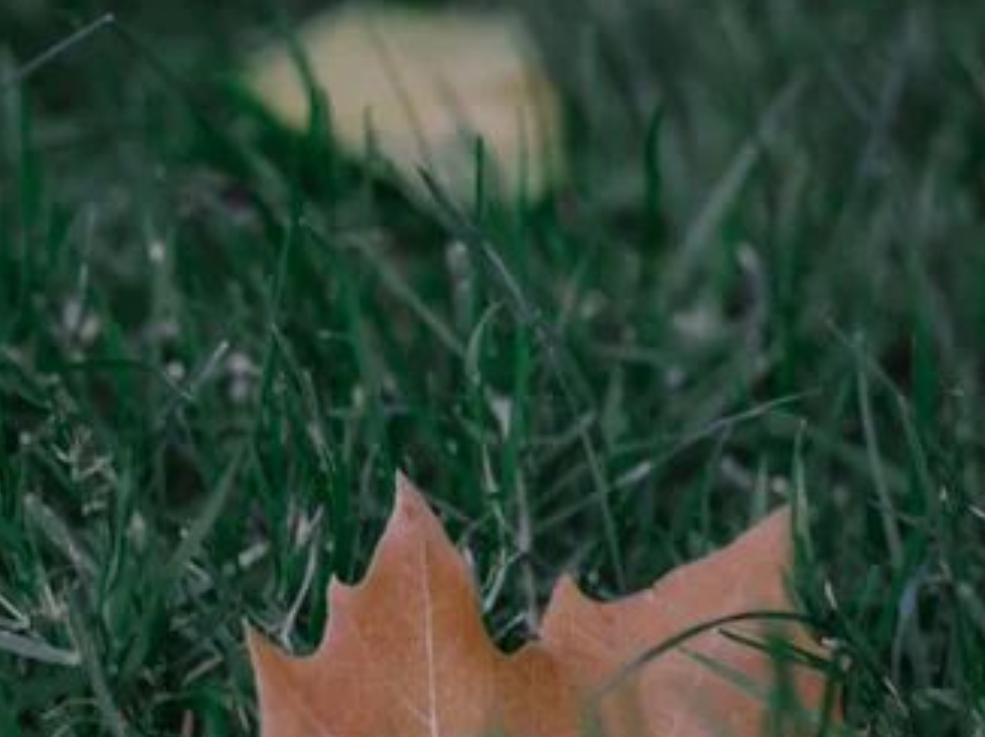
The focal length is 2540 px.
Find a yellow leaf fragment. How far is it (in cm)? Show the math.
Location: (424, 95)
Edges: (261, 52), (563, 137)
Span in the image = √((563 − 261)² + (137 − 52)²) = 314 px
Physical span ≈ 8.6 cm
Depth = focal length × physical span / span in the image = 2540 × 8.6 / 314 = 69.6 cm
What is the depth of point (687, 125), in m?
0.68
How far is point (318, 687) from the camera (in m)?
0.46
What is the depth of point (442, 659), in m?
0.47
